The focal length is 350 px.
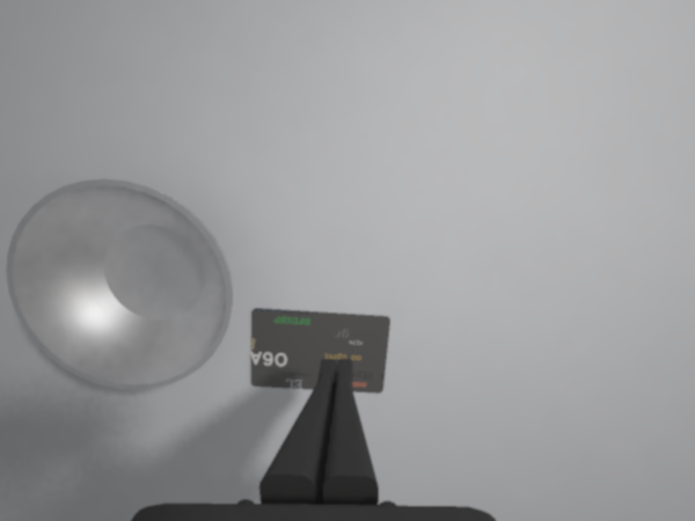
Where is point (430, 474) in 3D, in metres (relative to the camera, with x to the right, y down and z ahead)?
(0.058, 0.149, 0.250)

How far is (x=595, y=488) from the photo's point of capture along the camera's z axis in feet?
0.831

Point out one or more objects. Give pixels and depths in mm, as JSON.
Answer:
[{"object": "card", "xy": [312, 339], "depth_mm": 224}, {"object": "bowl", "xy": [119, 284], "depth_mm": 212}]

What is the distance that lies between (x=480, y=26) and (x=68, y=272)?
10.17 inches

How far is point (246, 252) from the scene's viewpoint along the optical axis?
0.693ft

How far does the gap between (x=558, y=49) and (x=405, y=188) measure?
10.7cm

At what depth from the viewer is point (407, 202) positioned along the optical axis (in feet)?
0.669

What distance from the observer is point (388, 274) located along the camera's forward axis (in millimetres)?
215

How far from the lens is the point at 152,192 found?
167mm

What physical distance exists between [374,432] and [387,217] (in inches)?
5.74

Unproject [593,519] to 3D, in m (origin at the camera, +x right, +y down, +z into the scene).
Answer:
(0.180, 0.189, 0.260)

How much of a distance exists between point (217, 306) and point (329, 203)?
0.285 feet

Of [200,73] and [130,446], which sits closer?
[200,73]

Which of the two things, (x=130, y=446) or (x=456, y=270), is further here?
(x=130, y=446)

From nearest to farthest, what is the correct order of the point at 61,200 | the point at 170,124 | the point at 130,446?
the point at 61,200, the point at 170,124, the point at 130,446

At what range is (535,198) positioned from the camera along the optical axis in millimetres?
203

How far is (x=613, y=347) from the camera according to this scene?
22.7 centimetres

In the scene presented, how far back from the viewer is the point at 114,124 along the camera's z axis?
19.4 centimetres
